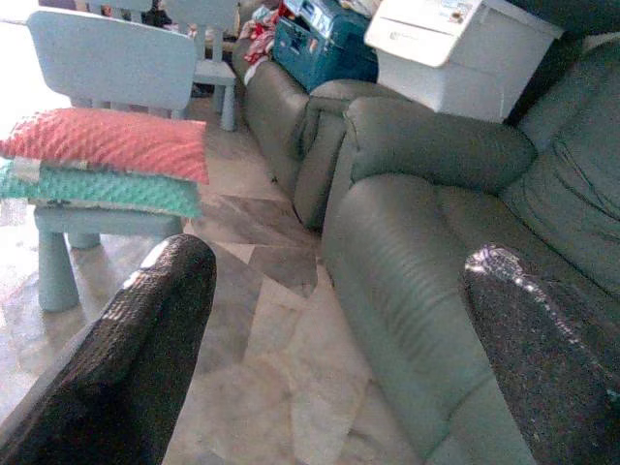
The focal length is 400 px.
What's the length of the vector from point column 374, row 367 to point column 280, row 31? Report lengths in mm.
1396 mm
Which is closest to the camera between point column 280, row 31 and point column 431, row 182?
point column 431, row 182
Relative to the camera, is point column 298, row 307 farther off than point column 356, row 270? Reply YES or NO.
YES
